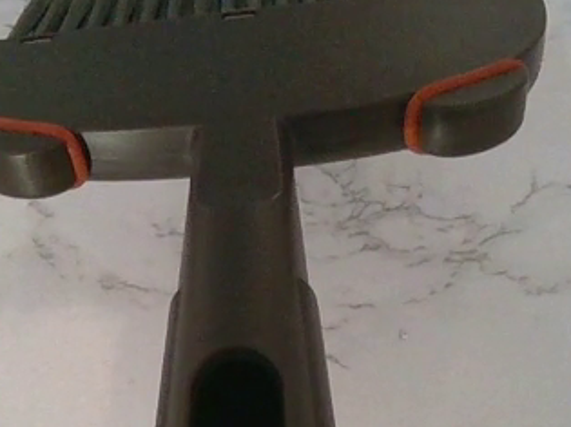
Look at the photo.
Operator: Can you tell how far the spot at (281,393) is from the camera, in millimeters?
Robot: roughly 88 millimeters
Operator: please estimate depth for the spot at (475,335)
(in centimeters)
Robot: roughly 23.4 centimeters
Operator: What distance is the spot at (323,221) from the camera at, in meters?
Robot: roughly 0.264 meters
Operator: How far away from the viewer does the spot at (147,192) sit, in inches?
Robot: roughly 11.0 inches
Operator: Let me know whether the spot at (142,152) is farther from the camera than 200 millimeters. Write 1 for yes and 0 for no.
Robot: 0
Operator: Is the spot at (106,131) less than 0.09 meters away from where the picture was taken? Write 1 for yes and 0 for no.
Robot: 0
